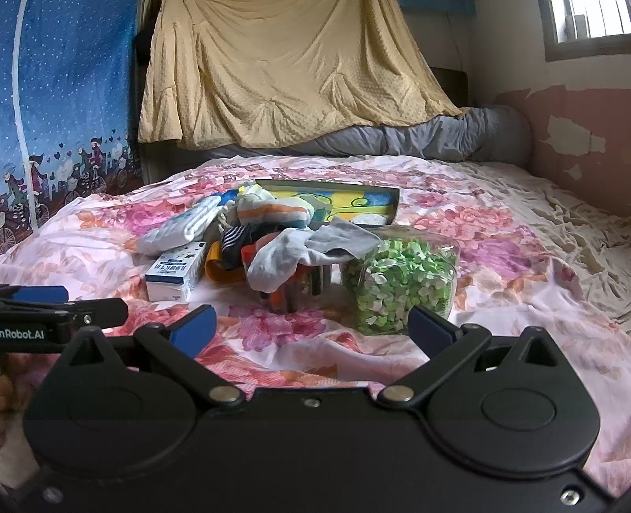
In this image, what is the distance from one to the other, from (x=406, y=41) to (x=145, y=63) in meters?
1.49

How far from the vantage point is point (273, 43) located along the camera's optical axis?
132.2 centimetres

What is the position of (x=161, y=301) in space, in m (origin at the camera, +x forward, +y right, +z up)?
(0.288, -0.176, -0.043)

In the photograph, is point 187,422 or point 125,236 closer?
point 187,422

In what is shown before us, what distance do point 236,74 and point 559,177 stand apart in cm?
162.1

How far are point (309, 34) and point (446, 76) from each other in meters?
0.94

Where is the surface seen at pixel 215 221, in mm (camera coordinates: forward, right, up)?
(380, -143, 57)

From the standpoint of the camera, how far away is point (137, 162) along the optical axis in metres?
1.28

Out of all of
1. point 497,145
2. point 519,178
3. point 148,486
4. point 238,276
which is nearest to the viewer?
point 148,486

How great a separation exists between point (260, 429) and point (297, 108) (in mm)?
1379

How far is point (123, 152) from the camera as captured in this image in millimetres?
1147

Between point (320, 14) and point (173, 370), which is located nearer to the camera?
point (173, 370)

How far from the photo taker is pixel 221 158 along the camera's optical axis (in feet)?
4.08

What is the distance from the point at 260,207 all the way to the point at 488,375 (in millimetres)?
332

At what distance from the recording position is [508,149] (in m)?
1.07

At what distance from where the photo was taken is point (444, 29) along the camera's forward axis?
1408 mm

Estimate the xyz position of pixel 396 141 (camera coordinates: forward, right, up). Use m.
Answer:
(1.153, 0.330, 0.520)

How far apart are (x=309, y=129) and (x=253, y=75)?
0.53 metres

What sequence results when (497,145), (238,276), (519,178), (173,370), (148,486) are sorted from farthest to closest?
(497,145) → (519,178) → (238,276) → (173,370) → (148,486)

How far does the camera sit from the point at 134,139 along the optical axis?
122.2 cm

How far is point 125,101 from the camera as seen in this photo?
3.559 feet

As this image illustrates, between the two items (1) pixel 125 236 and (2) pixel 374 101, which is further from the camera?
(2) pixel 374 101

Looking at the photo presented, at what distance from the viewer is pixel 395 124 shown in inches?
44.41
